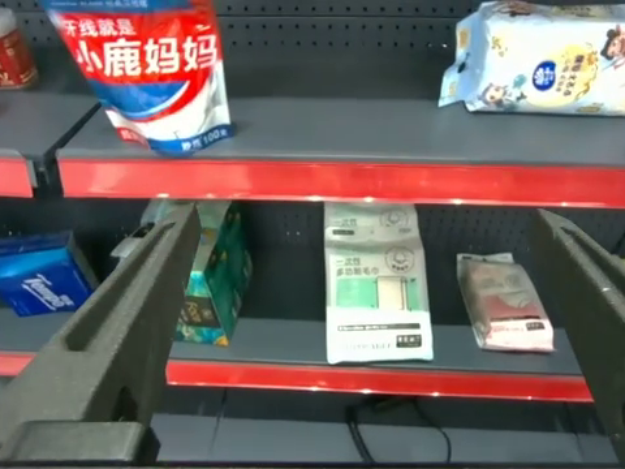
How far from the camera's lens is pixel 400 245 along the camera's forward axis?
754mm

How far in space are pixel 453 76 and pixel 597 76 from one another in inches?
5.86

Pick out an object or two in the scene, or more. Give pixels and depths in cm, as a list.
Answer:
- printed pack (565, 59): 44.1 cm

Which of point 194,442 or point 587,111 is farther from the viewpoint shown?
point 194,442

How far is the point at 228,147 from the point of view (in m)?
0.456

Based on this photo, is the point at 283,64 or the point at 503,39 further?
the point at 283,64

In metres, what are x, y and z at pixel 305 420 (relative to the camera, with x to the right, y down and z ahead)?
(-0.019, 0.446, 1.020)

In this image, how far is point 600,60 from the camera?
43.4cm

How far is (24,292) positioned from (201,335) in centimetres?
36.4

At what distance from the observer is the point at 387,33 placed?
643mm

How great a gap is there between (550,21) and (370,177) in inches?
9.57

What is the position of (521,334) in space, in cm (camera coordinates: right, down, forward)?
(34.9, 16.7, 69.7)

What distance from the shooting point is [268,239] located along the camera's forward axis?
0.891m

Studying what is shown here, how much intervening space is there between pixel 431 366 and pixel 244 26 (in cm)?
61.1

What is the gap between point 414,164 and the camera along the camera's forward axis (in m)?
0.421

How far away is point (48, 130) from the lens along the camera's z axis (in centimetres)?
50.7

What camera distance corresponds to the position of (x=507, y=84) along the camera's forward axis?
1.529 ft

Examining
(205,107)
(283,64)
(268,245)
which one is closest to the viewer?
(205,107)
